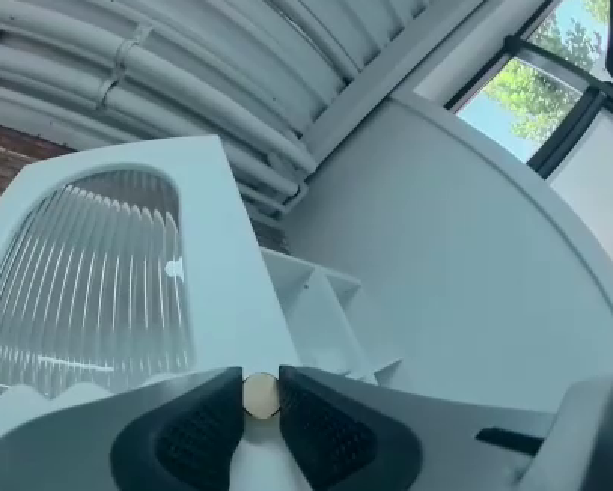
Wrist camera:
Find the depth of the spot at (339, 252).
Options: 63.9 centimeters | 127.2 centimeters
127.2 centimeters
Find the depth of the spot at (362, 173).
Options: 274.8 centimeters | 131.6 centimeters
131.6 centimeters
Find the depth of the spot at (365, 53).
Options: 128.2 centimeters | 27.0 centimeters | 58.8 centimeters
128.2 centimeters
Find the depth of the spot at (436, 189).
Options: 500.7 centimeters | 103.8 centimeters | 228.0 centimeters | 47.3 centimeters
103.8 centimeters
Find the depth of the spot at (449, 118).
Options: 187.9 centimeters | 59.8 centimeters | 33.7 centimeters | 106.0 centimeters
106.0 centimeters
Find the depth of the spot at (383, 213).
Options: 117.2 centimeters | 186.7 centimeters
117.2 centimeters
